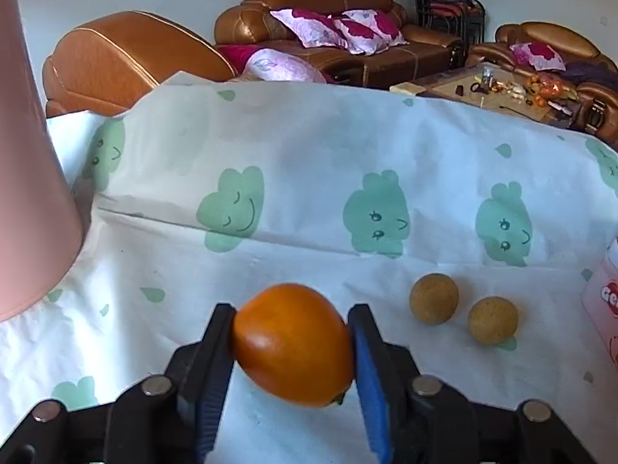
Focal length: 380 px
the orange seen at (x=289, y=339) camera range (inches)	3.8
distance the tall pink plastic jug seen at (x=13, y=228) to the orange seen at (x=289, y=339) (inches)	6.9
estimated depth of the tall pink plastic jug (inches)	6.7
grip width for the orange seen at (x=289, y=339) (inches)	1.2
